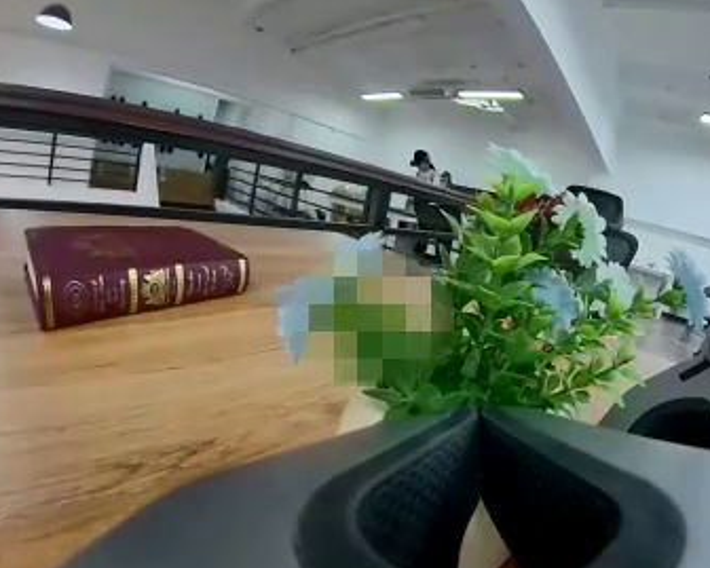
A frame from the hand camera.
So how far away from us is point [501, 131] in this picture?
I'd estimate 438 centimetres.

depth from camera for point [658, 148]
About 286 centimetres.

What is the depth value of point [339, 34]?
The depth is 405 centimetres.

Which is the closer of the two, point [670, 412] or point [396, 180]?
Pretty sure it's point [670, 412].

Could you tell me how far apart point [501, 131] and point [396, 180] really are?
Best guess: 440 centimetres.

